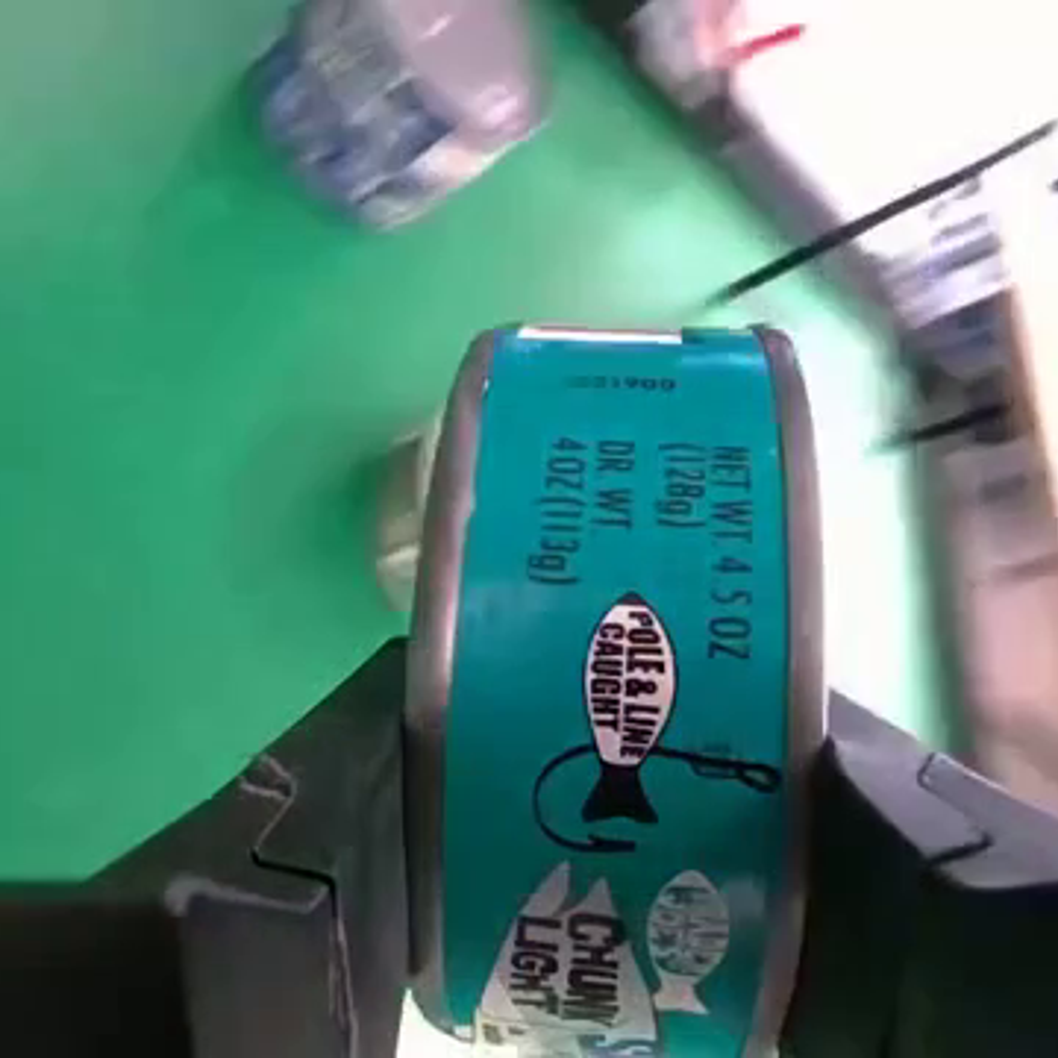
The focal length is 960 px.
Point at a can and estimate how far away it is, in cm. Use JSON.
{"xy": [398, 86], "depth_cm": 29.7}
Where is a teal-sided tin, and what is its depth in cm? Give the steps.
Location: (615, 645)
Edges: (410, 689), (824, 694)
Size in the image = sqrt((824 - 410)**2 + (694 - 689)**2) = 414 px
Physical size ~ 3.5 cm
Distance = focal length * physical size / size in the image = 960 * 3.5 / 414 = 8.1 cm
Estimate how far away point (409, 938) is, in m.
0.085
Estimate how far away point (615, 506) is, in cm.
8.4
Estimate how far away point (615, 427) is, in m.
0.088
